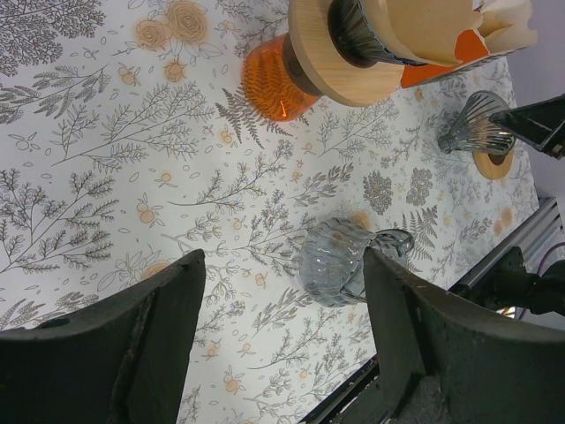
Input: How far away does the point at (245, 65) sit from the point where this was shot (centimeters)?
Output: 38.3
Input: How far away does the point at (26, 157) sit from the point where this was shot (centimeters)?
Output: 28.3
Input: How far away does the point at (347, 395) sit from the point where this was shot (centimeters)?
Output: 45.6
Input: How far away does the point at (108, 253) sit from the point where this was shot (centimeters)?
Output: 31.3
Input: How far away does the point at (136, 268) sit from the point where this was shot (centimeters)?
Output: 32.6
